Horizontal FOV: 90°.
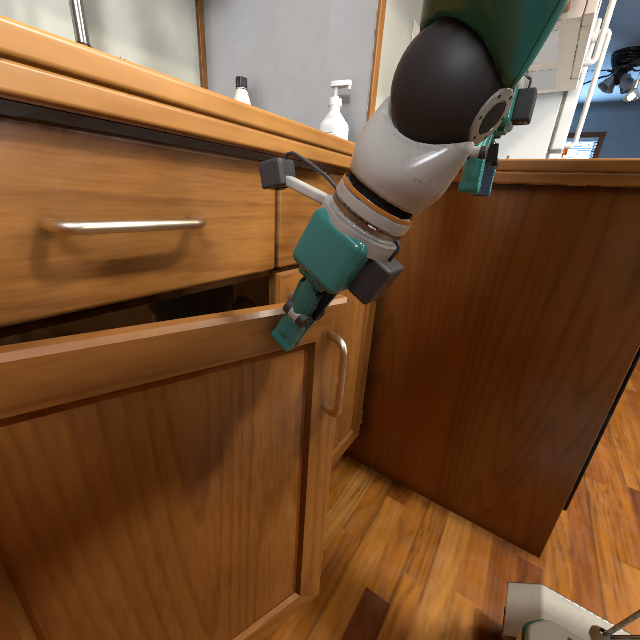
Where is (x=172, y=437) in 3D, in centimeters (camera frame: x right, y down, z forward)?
(-14.8, 11.8, 31.8)

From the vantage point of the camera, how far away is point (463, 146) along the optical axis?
0.621 feet

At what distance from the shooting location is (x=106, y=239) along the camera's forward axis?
281 millimetres

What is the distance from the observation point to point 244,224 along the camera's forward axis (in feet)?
1.34

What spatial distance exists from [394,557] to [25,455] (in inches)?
32.81

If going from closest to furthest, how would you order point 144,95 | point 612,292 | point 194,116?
point 144,95 < point 194,116 < point 612,292

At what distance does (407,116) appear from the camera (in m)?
0.19

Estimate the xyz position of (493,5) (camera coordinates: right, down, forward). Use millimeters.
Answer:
(79, -144, 145)

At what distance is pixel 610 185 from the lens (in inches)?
21.07

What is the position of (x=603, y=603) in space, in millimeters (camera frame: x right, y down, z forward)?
(644, 644, 720)

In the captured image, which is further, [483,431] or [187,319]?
[483,431]

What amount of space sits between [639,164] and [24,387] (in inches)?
32.77

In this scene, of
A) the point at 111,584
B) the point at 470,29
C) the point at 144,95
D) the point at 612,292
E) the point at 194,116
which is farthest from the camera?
the point at 612,292

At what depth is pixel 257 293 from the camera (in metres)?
1.09

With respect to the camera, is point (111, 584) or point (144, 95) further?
point (111, 584)

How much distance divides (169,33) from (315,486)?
119.0 cm

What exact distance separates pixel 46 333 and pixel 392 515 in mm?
1038

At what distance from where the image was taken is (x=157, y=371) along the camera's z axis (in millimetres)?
282

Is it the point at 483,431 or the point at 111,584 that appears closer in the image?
the point at 111,584

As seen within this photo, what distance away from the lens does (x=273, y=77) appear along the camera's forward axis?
0.86 m

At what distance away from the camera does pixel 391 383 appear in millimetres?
909

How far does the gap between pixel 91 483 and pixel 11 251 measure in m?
0.21

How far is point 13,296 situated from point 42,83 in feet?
0.49
